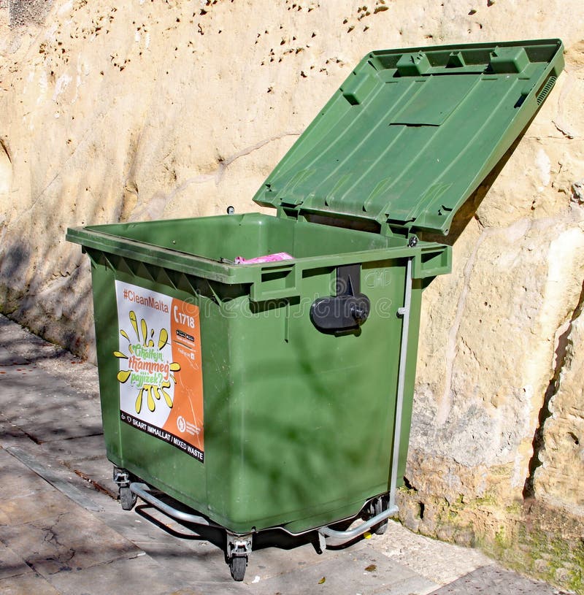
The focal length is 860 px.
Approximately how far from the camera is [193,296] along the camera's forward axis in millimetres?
3482

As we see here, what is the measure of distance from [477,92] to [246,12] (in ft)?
7.44

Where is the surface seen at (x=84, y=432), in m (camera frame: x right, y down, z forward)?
(-1.29, 0.84, 5.37)

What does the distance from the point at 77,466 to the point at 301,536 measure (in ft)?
4.80

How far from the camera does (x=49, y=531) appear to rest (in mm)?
3951

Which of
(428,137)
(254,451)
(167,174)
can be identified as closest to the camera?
(254,451)

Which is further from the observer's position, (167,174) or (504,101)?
(167,174)

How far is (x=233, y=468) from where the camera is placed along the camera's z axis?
11.4ft

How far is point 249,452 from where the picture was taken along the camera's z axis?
11.4 ft

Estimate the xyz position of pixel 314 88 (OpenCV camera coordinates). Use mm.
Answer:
(134, -1254, 5195)

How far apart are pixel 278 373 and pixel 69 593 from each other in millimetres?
1214

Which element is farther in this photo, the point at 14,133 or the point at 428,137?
the point at 14,133

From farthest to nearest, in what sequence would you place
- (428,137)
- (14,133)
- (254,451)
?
(14,133) > (428,137) > (254,451)

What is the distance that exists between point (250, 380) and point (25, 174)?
525cm

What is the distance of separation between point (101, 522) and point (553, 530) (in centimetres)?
207

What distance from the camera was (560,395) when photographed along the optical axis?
376 cm

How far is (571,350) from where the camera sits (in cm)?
374

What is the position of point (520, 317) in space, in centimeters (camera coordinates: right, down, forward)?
(103, 9, 389)

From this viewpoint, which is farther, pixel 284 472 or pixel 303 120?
pixel 303 120

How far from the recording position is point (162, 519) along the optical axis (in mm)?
4289

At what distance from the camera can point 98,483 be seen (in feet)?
15.2

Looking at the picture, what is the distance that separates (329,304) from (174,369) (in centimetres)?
74

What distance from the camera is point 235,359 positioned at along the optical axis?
3.35 m
